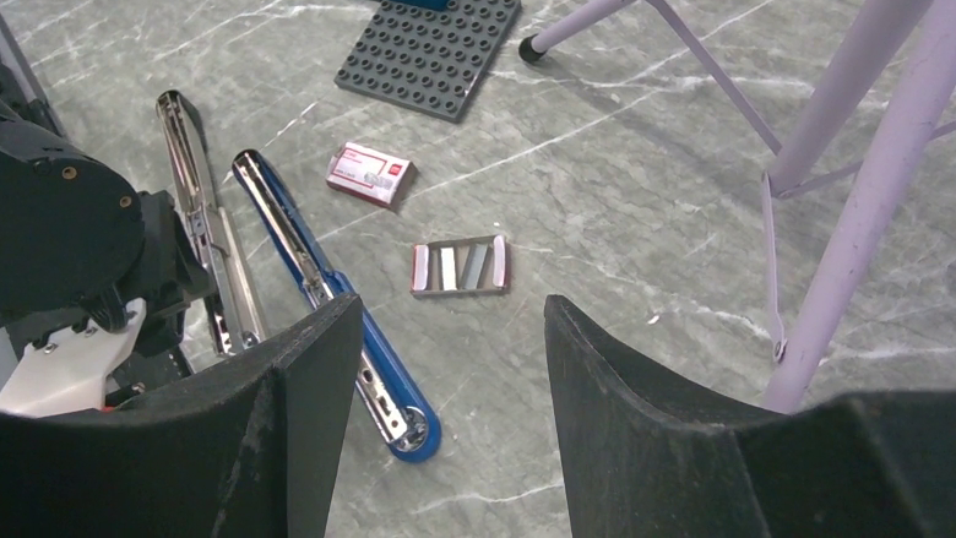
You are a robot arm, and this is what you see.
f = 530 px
Please find the distance between the tripod leg at 949,36 and the gripper's fingertips. Roughly is fine. Write numbers in words.
Answer: sixteen centimetres
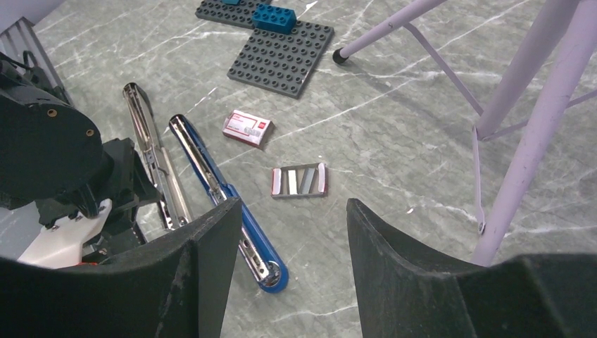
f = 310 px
Please find the distance between the tripod leg at 579,41 and the gripper's fingertips. Roughly is fine. Write numbers in words.
Answer: sixteen centimetres
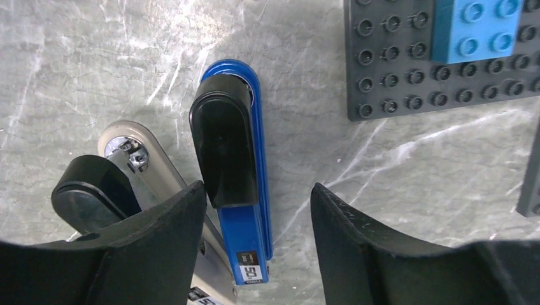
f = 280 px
Please find the distance between the light blue brick at 475,30 and the gripper's fingertips. Roughly is fine. Write numbers in words.
Answer: fourteen centimetres
